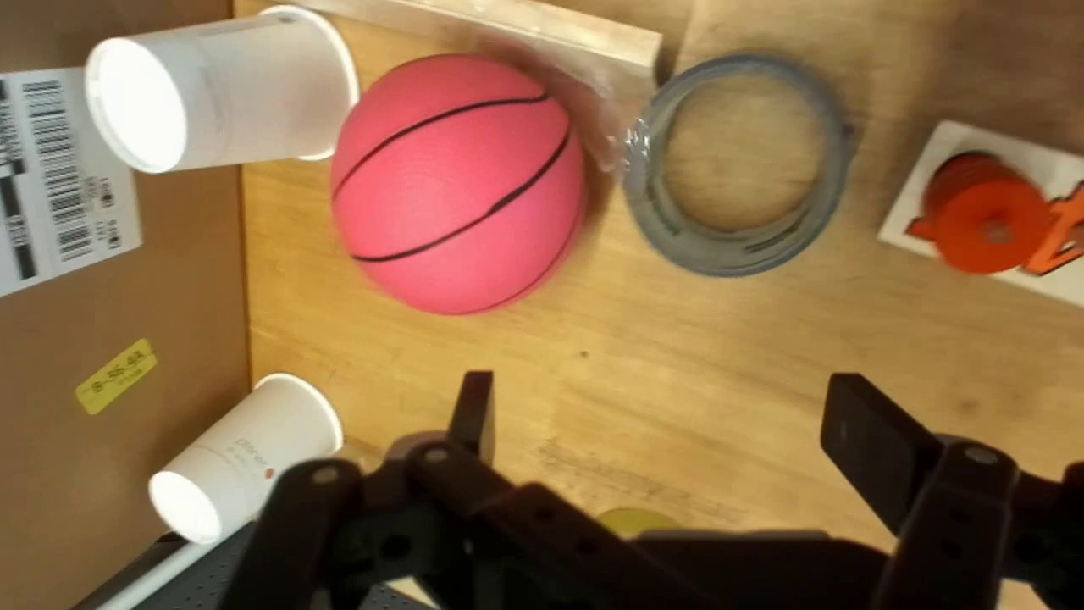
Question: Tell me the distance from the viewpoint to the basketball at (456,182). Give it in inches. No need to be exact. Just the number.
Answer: 10

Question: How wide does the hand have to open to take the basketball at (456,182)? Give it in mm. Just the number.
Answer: 112

